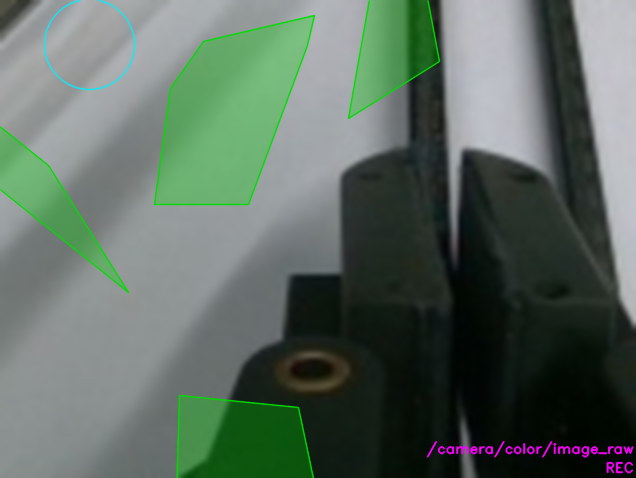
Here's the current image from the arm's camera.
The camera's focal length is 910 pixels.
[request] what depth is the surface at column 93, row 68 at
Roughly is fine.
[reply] roughly 13 cm
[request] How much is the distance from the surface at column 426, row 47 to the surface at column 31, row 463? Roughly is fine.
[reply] roughly 8 cm
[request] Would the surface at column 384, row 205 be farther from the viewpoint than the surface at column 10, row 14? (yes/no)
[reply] no
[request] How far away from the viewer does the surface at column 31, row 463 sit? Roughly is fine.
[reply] roughly 11 cm
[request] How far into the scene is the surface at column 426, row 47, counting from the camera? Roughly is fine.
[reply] roughly 13 cm
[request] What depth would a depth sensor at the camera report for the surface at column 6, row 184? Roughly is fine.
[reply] roughly 12 cm
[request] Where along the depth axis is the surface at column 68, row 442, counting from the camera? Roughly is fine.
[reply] roughly 11 cm
